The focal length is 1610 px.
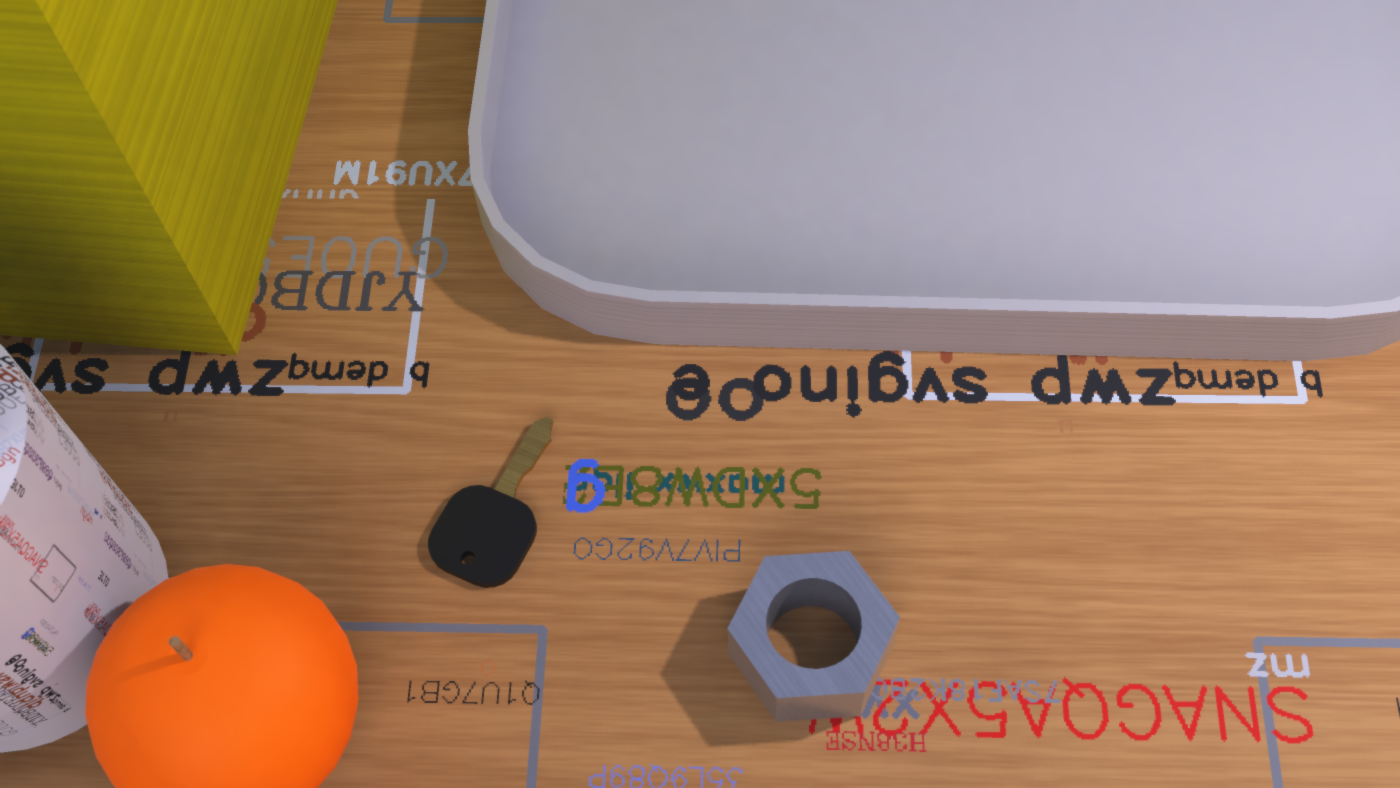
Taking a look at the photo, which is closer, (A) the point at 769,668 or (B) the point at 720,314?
(A) the point at 769,668

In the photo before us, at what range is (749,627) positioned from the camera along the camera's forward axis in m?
0.414

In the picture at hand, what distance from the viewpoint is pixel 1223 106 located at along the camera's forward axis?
1.673 ft

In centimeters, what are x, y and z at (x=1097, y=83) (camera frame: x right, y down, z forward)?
(12.7, -9.9, 51.6)

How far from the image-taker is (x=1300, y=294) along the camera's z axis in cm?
47.6

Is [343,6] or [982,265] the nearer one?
[982,265]

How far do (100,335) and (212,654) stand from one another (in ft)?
0.480

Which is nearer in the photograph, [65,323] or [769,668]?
[769,668]

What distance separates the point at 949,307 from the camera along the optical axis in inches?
17.83

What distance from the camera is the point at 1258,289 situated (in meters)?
0.478

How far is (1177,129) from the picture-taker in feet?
1.660

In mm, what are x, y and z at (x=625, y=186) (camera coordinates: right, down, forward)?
(-23, -65, 502)

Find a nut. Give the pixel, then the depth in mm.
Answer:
(832, 593), 426 mm

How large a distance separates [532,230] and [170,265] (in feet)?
0.359

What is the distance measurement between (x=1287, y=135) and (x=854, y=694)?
0.234m

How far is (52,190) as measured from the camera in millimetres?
411

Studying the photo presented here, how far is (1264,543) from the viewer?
443mm

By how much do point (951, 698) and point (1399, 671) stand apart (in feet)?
0.388
